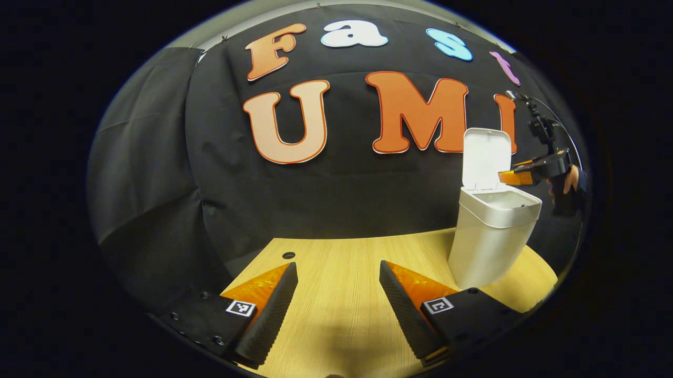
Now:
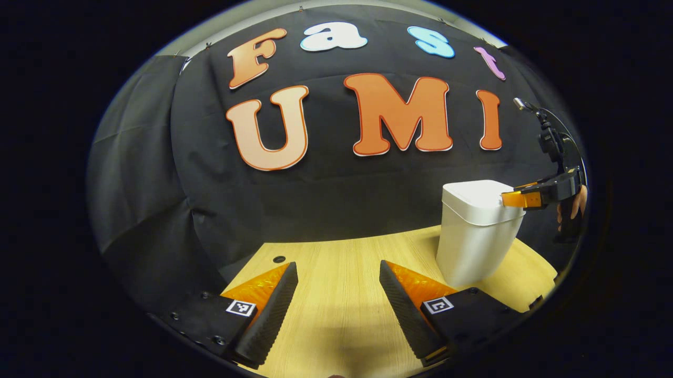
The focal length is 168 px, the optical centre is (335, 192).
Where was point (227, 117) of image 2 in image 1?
[244, 109]
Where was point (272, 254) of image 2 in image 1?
[282, 250]
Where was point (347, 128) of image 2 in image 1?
[367, 125]
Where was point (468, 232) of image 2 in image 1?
[483, 235]
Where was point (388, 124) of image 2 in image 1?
[409, 122]
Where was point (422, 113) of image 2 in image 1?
[443, 113]
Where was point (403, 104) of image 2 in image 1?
[423, 104]
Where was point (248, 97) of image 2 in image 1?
[267, 89]
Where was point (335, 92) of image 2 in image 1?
[356, 88]
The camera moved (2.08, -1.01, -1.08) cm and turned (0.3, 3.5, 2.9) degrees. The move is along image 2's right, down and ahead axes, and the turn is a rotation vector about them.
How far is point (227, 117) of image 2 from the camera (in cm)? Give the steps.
In image 1: (244, 109)
Lens distortion: too large to triangulate
Depth ≈ 45.5 cm
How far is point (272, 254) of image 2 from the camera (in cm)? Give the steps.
In image 1: (282, 250)
Lens distortion: too large to triangulate
Depth ≈ 64.5 cm
